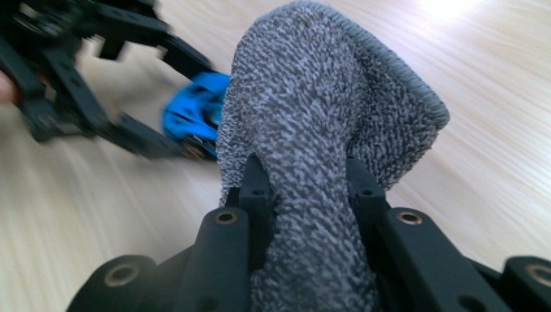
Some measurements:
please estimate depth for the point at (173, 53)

roughly 0.216 m

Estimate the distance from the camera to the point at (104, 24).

roughly 0.182 m

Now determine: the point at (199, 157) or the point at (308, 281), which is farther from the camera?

the point at (199, 157)

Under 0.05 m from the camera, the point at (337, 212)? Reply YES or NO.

NO

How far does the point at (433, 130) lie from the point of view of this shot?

roughly 0.093 m

